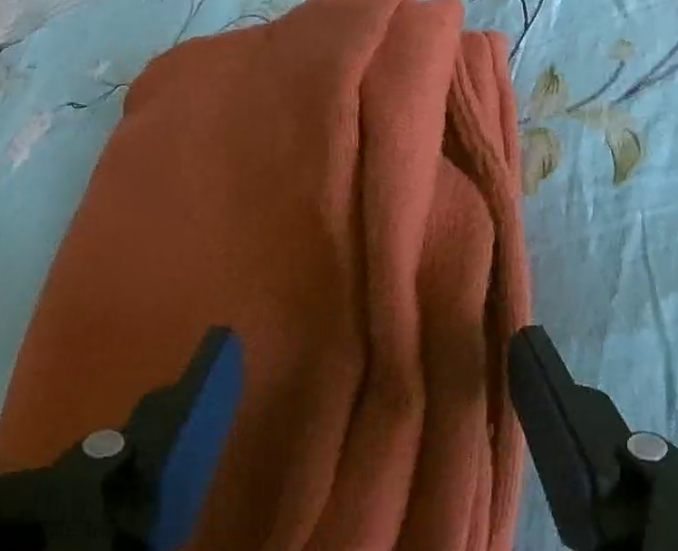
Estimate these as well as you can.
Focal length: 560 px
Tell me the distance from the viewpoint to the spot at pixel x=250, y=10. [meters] 0.326 meters
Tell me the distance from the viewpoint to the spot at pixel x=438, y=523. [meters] 0.112 meters
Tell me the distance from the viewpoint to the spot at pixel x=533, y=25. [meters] 0.194 meters
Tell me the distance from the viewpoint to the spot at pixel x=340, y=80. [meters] 0.150 meters
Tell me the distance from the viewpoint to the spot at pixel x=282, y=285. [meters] 0.141 meters
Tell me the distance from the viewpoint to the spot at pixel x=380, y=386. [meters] 0.123 meters
